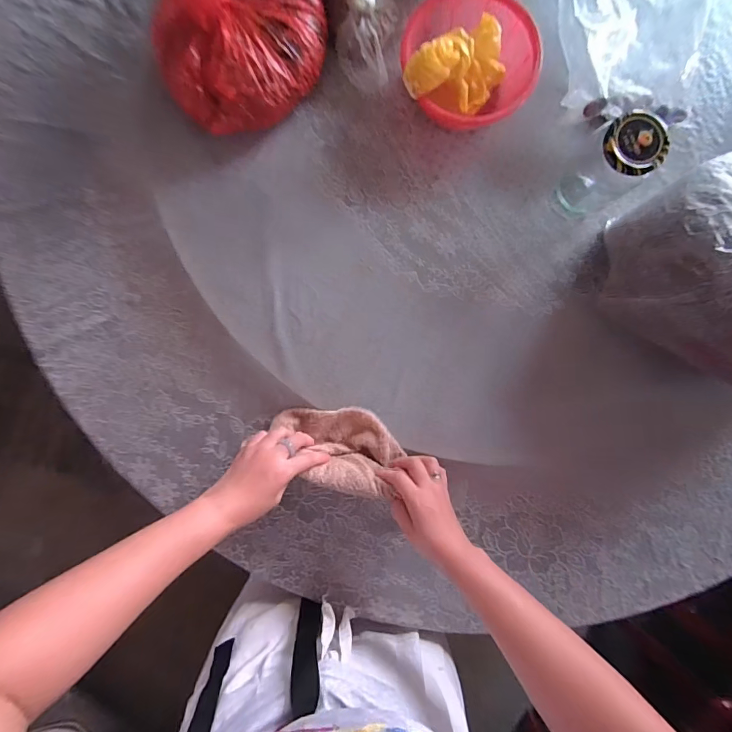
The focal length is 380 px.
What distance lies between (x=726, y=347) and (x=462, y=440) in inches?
13.05

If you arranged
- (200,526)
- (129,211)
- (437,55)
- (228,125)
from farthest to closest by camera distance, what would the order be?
(129,211)
(228,125)
(437,55)
(200,526)

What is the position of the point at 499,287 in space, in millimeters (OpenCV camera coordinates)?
(189, -111, 544)

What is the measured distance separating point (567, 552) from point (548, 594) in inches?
2.78

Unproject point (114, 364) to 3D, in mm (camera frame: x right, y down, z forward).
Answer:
(-372, -2, 569)

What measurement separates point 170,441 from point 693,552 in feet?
2.66

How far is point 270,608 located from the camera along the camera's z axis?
582mm

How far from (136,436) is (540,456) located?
1.986ft

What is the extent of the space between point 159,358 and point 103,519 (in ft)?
4.10

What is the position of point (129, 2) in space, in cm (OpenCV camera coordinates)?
(-34.9, -53.5, 56.4)

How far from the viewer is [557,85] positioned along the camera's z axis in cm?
54.1

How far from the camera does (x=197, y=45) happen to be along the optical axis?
1.521 ft

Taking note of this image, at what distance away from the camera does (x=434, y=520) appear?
45.2 cm

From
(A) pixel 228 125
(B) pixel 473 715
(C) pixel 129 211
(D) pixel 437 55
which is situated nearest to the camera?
(D) pixel 437 55

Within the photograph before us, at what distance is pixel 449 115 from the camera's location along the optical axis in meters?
0.51

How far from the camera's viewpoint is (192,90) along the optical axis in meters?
0.48

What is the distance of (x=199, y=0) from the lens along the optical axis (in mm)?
447

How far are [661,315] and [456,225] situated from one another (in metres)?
0.28

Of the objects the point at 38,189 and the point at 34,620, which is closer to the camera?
the point at 34,620

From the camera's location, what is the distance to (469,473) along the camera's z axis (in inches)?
22.36

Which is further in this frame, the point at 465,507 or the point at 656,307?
the point at 465,507

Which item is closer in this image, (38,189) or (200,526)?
(200,526)

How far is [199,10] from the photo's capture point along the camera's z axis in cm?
45.2
